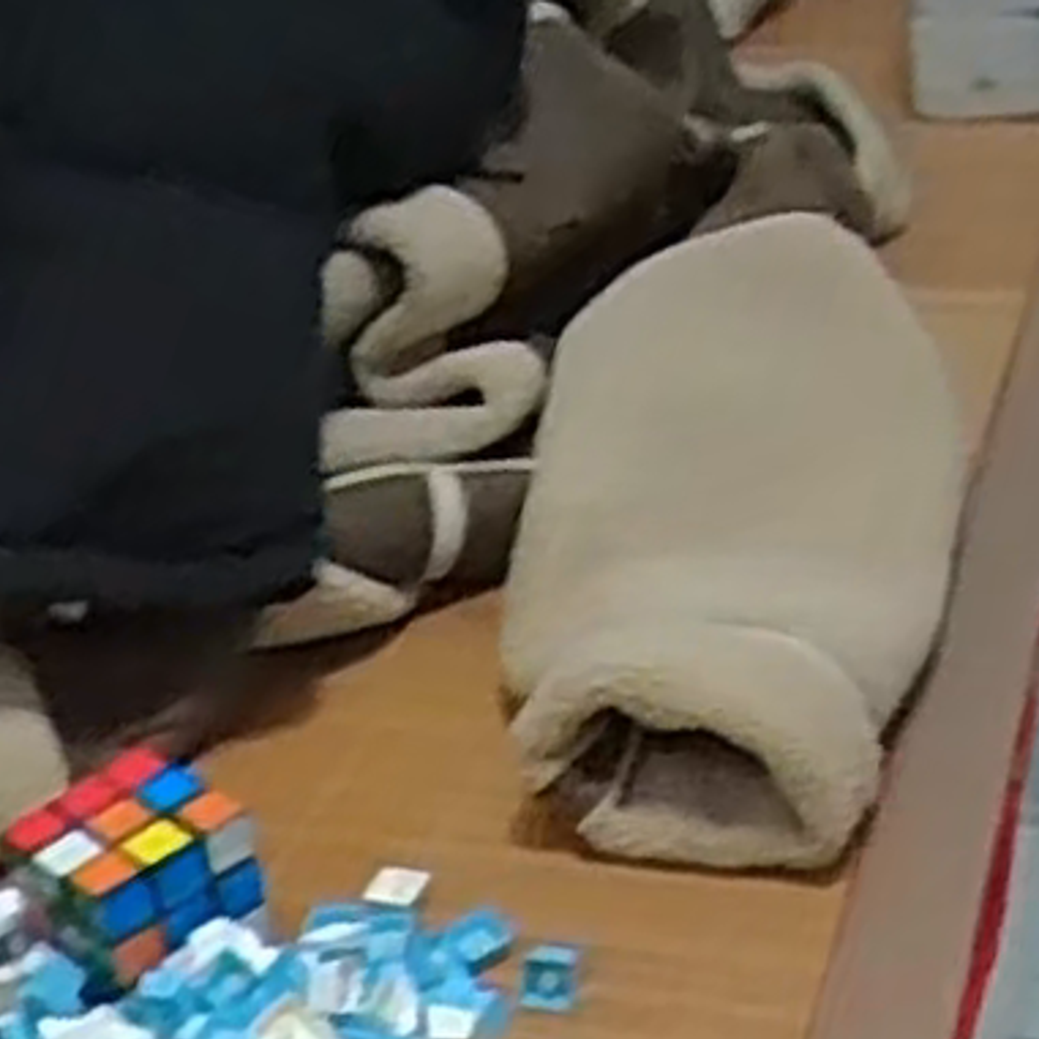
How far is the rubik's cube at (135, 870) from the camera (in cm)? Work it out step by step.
Edge pixels: (39, 928), (243, 806)
Actual span ≈ 8.0 cm
Span in the image = √((243 - 39)² + (928 - 806)²) = 238 px
Focal length ≈ 1950 px
Depth = focal length × actual span / span in the image = 1950 × 8.0 / 238 = 65.5 cm
